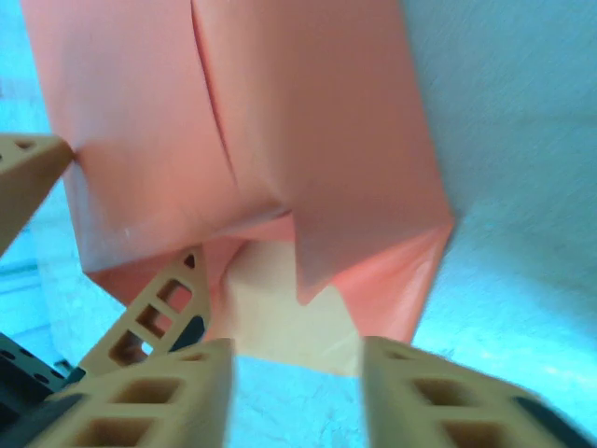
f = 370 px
Not the pixel distance, the real one: how far is point (188, 356) from point (23, 130)?
Answer: 58.6 cm.
Nearer to camera: point (23, 130), or point (16, 385)?
Answer: Point (16, 385).
Work out how far point (571, 199) is from the camera's viewpoint.
Answer: 9.7 cm.
distance from camera to point (88, 156)?
Answer: 14.5 cm.
How far is point (452, 198) from me, looking through this camera?
Answer: 11.8 cm.
Estimate how far from the lens point (526, 96) is.
Answer: 10.0 cm.
